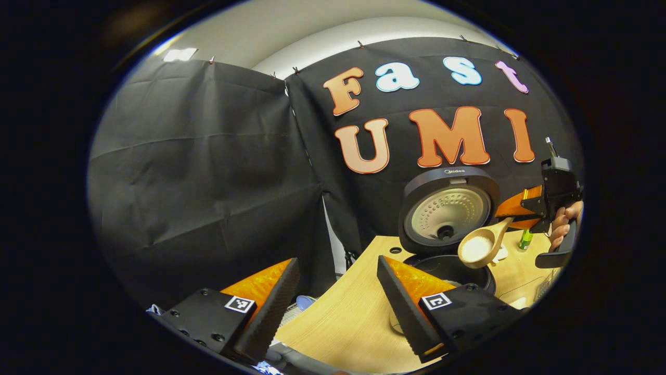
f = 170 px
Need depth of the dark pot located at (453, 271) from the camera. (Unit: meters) 0.305 metres.
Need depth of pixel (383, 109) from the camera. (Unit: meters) 0.731 metres.
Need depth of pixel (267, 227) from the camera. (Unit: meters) 0.716 metres.
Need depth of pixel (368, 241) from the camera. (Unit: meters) 1.106 metres.
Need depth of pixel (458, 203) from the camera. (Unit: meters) 0.269 metres.
